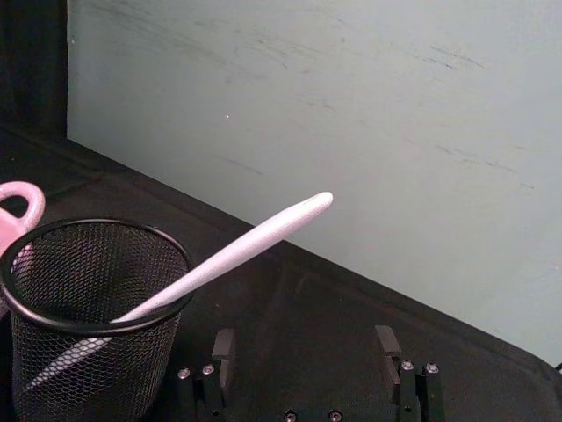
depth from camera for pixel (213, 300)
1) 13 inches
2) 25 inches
1
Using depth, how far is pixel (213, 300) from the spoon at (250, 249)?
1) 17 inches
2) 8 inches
2
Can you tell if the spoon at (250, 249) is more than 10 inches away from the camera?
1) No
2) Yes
1
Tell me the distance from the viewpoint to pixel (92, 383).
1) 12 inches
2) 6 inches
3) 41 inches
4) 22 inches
2
